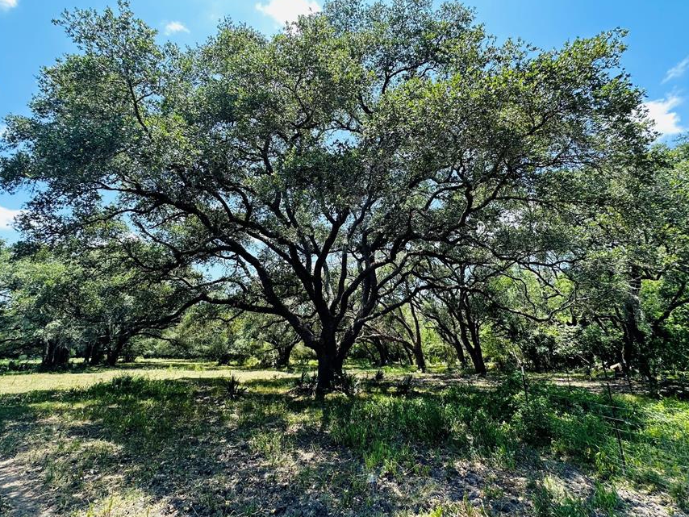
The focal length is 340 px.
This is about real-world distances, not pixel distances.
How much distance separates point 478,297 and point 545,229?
22.3 feet

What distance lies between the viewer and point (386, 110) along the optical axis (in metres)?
8.20

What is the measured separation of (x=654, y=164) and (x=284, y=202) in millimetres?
9942

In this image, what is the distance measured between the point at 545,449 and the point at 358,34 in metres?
12.6

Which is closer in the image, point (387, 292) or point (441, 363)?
point (387, 292)

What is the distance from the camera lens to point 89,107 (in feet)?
27.3

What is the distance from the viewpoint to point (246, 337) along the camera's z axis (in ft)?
103

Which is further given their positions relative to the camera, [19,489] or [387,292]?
[387,292]

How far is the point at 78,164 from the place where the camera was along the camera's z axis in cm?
775

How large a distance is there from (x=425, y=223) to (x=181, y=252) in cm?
913

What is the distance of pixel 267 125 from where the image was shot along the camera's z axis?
10048 mm

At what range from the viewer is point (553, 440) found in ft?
23.0

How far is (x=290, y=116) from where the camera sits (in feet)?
34.1

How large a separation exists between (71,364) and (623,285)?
40.8 metres

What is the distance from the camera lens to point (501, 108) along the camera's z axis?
7180 mm

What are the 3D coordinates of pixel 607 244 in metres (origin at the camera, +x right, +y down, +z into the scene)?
(8.85, -0.50, 11.11)

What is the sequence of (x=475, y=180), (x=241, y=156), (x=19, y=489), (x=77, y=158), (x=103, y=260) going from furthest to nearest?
(x=103, y=260) → (x=241, y=156) → (x=475, y=180) → (x=77, y=158) → (x=19, y=489)

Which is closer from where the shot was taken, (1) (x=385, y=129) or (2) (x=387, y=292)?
(1) (x=385, y=129)

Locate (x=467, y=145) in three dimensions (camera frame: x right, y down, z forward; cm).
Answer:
(305, -281, 810)

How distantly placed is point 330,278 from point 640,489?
1493cm

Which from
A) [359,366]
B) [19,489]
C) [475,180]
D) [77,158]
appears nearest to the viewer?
[19,489]

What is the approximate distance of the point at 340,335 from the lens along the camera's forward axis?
18.0 metres

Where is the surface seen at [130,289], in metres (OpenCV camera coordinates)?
(-8.68, 1.18, 14.16)
